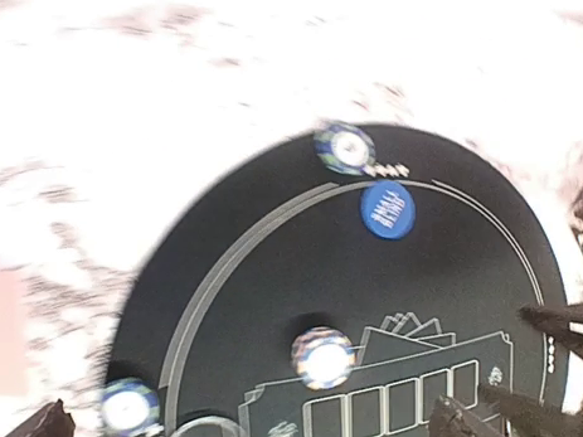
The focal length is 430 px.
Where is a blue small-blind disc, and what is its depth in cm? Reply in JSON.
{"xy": [387, 204], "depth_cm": 33.8}
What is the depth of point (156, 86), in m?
0.318
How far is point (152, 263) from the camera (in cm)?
29.6
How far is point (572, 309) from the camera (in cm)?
21.3
